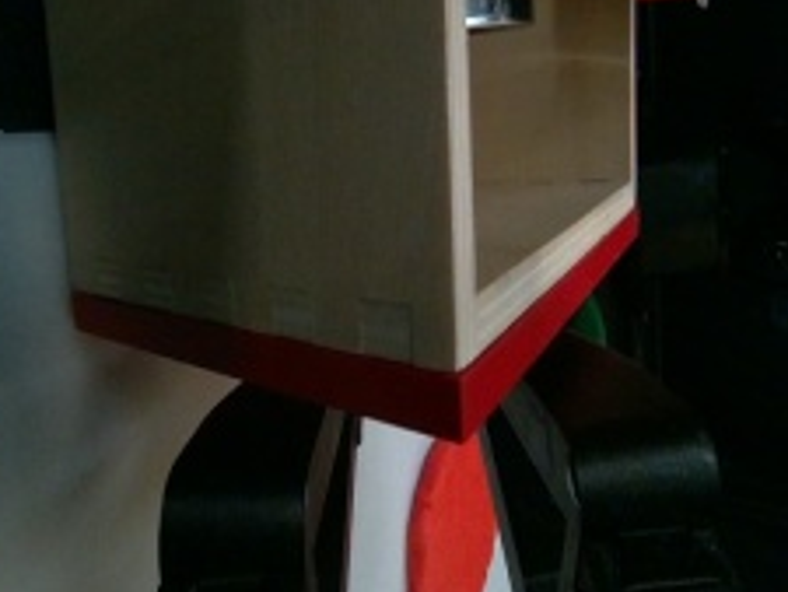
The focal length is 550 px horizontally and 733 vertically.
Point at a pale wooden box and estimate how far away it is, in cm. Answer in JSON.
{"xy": [292, 159], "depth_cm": 6.6}
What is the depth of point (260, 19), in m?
0.066
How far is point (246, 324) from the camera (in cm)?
7.3
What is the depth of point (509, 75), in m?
0.135
